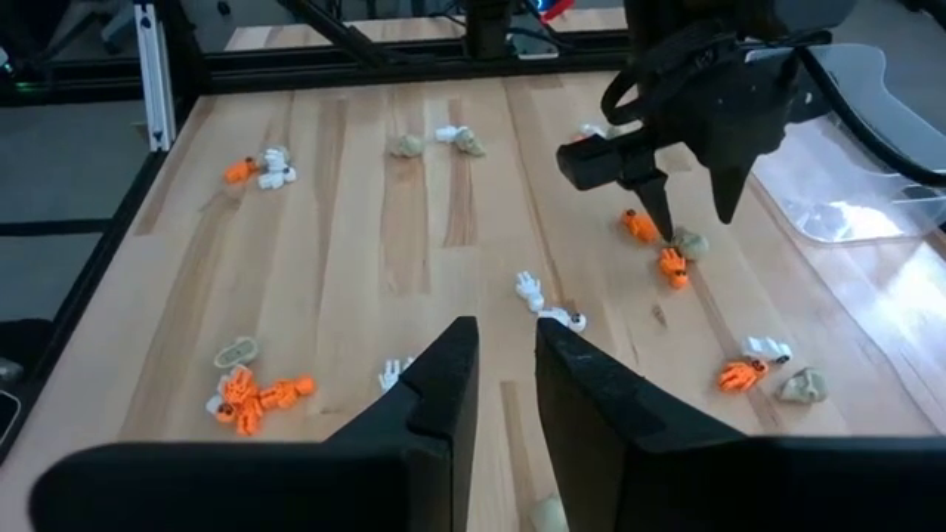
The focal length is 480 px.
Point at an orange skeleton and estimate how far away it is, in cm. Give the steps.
Position in the image: (741, 376)
Edges: (719, 379), (766, 373)
Apparent size = √((766 − 719)² + (379 − 373)²) = 47 px
True size ≈ 3.3 cm
Distance = focal length × true size / apparent size = 480 × 3.3 / 47 = 33.7 cm
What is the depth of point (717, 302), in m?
0.369
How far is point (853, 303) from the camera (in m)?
0.365
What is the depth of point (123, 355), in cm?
34.7
